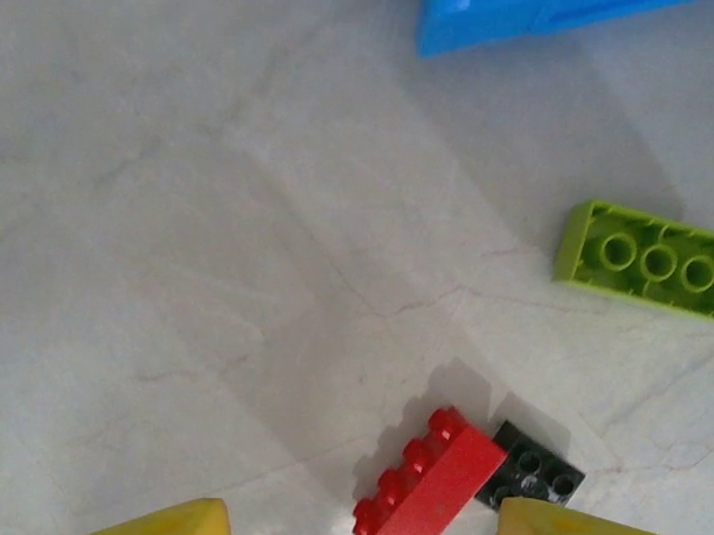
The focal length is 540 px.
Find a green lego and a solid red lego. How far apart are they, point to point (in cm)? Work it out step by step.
Green lego: at (620, 251), depth ≈ 20.4 cm
Solid red lego: at (453, 460), depth ≈ 19.3 cm
Offset in the image plane ≈ 10.1 cm
Depth offset = 20.4 − 19.3 = 1.1 cm
Distance = √(offset in the image plane² + depth offset²) = √(10.1² + 1.1²) = 10.2 cm
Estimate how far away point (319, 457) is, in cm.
22.3
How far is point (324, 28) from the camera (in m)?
0.210
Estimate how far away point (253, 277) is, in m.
0.217
